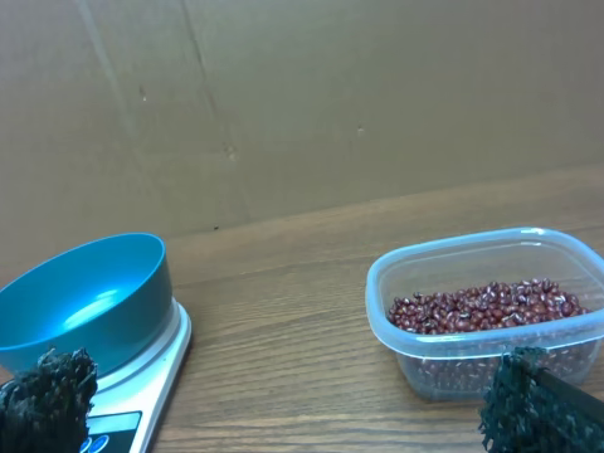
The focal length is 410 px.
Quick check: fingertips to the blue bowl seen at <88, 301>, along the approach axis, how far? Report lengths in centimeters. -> 28.6
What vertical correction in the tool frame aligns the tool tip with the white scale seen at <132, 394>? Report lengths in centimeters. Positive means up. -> -19.4
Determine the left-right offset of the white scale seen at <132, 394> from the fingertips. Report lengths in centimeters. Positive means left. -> 13.5
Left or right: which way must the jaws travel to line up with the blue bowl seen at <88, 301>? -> left
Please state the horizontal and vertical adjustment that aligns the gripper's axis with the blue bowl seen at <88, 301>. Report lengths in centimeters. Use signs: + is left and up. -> [22.2, -18.2]
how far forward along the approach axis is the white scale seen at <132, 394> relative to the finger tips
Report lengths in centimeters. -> 17.3
